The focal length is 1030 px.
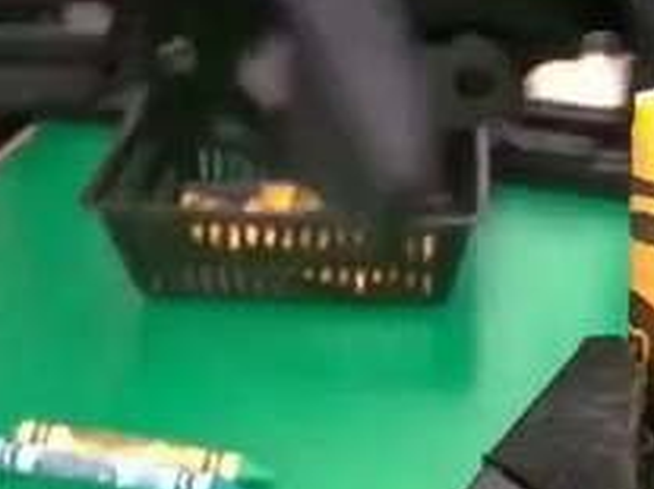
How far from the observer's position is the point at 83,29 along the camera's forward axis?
184 millimetres

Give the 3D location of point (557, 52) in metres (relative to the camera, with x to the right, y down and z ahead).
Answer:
(0.042, -0.035, 0.182)

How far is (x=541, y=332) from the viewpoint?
1.398 ft

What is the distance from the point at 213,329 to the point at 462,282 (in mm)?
107

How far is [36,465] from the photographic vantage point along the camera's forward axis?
37.6cm

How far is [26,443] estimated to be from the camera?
1.257ft

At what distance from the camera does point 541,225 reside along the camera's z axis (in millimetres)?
493

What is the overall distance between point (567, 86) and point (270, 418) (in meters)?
0.313

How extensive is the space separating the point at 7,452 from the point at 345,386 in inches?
4.58

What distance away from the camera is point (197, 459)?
0.372 meters

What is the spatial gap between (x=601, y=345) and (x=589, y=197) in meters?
0.428

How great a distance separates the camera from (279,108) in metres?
0.151

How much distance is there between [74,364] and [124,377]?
0.069 feet

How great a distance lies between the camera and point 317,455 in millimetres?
377

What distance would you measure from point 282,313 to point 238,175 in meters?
0.093

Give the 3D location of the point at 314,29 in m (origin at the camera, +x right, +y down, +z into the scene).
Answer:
(-0.001, -0.024, 0.117)

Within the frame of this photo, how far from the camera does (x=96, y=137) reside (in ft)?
1.885

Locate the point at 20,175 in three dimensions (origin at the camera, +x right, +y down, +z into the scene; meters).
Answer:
(-0.143, -0.034, 0.545)
